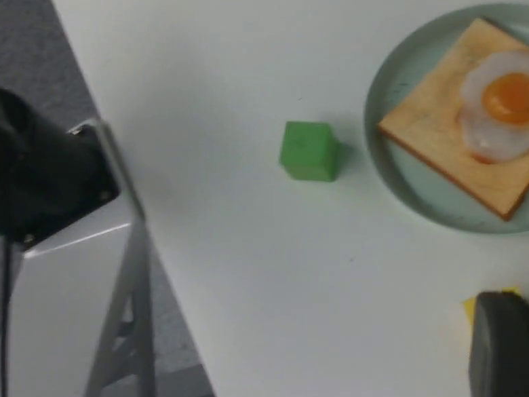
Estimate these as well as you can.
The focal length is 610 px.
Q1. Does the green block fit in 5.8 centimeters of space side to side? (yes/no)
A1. yes

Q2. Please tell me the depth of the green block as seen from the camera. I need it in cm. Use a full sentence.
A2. Seen from the camera, the green block lies at a depth of 45.1 centimeters.

